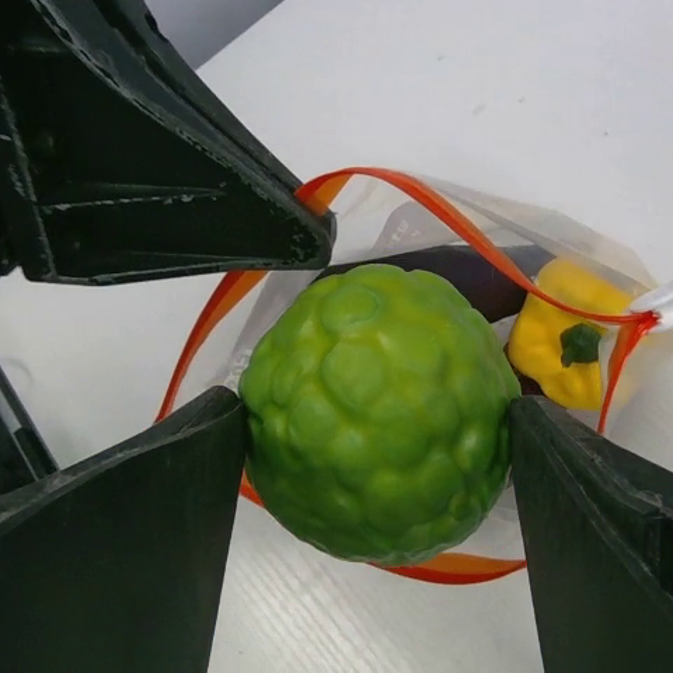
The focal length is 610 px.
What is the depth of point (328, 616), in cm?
36.2
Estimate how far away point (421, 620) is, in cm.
35.0
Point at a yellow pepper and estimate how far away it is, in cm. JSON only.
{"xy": [555, 340], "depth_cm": 30.1}
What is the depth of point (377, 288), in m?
0.133
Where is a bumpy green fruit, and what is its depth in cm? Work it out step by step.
Pixel: (377, 379)
Edges: (353, 560), (398, 268)
Apparent span = √((398 − 353)² + (560 − 268)²) = 295 px
Physical span ≈ 6.4 cm
Depth = focal length × physical span ÷ apparent span = 610 × 6.4 ÷ 295 = 13.2 cm
